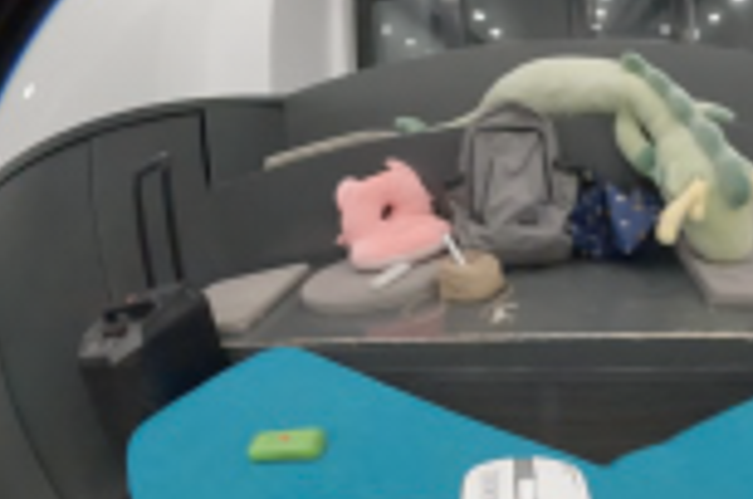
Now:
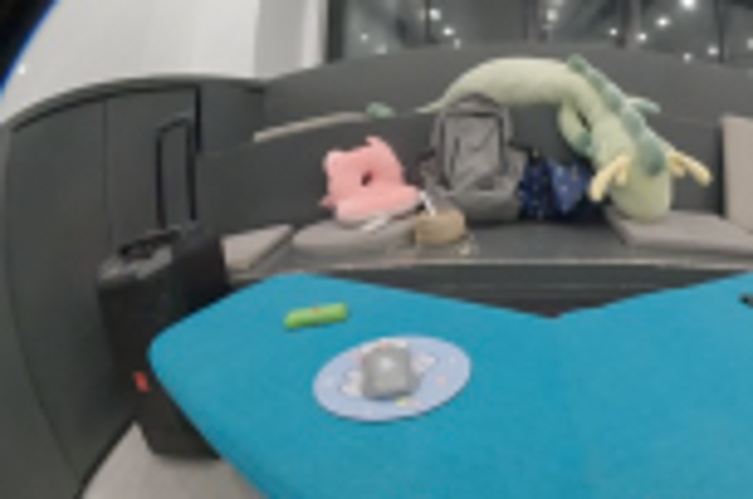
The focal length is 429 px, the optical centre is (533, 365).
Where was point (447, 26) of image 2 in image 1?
[493, 25]
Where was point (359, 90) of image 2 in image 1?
[388, 101]
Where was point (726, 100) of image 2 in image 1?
out of view
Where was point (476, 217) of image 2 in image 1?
[517, 260]
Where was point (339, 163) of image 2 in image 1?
[353, 195]
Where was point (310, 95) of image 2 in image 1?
[335, 108]
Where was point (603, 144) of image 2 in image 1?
[673, 165]
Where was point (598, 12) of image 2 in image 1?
[651, 5]
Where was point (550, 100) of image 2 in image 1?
[603, 108]
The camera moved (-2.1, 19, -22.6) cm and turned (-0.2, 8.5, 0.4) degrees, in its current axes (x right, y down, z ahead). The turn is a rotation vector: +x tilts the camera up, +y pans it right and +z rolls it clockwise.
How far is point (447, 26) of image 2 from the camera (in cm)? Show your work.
In image 1: (493, 25)
Lens distortion: too large to triangulate
Depth ≈ 214.1 cm
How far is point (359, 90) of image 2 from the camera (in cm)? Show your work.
In image 1: (388, 101)
Lens distortion: too large to triangulate
Depth ≈ 162.8 cm
